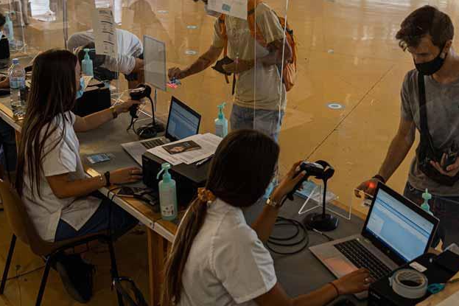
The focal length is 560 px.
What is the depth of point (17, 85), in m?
3.705
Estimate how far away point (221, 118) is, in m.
3.012
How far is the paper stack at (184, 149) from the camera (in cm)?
265.8
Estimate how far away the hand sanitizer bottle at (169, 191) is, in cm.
238.3
